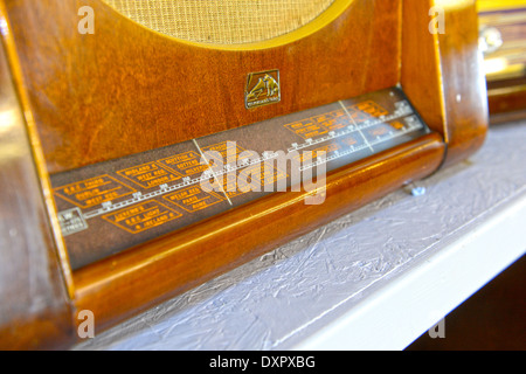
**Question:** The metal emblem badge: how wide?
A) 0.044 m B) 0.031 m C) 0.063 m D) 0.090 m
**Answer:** B) 0.031 m

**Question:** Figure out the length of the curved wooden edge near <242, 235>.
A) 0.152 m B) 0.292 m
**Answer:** B) 0.292 m

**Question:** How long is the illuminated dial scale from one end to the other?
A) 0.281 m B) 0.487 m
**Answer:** A) 0.281 m

